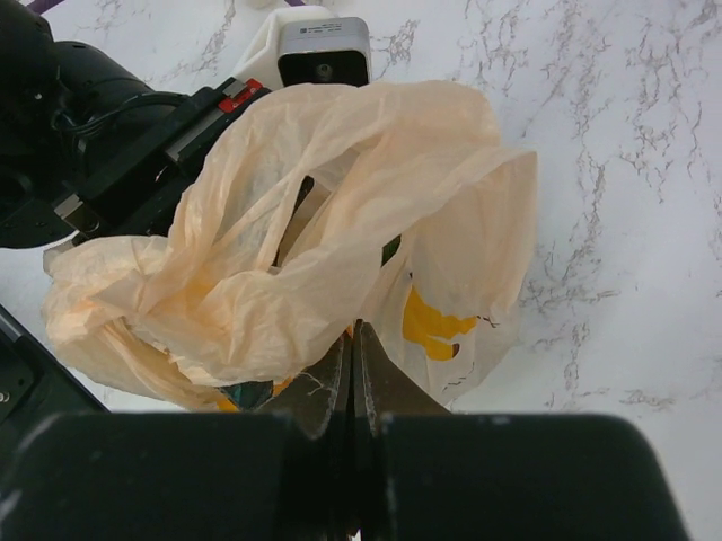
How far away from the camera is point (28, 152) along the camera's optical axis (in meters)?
0.21

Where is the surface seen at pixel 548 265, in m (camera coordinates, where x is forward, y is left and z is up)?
(0.374, -0.162, 0.005)

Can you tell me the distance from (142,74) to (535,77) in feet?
1.34

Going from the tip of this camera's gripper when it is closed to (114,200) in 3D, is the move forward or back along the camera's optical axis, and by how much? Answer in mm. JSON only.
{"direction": "forward", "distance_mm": 19}

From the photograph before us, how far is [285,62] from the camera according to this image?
197 mm

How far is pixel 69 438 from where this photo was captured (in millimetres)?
33

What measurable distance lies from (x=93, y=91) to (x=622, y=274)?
387mm

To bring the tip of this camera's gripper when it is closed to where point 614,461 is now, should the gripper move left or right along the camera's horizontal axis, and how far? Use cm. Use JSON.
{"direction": "right", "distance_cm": 2.0}

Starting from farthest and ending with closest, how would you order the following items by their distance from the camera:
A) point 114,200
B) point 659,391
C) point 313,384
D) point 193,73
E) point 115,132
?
1. point 193,73
2. point 659,391
3. point 115,132
4. point 114,200
5. point 313,384

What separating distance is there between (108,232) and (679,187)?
1.382 ft

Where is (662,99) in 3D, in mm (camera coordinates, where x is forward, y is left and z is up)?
(383, -267, 151)

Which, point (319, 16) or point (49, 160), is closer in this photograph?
point (319, 16)

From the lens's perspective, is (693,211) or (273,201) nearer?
(273,201)

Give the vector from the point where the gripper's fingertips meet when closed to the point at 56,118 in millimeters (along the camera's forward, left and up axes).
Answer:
(42, 131, 88)

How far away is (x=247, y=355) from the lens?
4.63 inches

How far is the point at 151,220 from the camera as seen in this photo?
170 millimetres

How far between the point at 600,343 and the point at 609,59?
257 millimetres

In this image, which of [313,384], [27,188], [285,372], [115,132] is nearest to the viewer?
[313,384]

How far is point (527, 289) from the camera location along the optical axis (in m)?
0.37

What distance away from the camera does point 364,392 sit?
3.46 inches

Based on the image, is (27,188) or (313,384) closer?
(313,384)

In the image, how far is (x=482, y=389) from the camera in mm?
365

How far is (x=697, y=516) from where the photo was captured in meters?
0.33

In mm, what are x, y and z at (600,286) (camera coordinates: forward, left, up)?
(365, -201, -13)

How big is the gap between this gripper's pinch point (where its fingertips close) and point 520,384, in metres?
0.26

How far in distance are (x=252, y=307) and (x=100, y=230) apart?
92mm

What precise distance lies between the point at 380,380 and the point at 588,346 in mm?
324
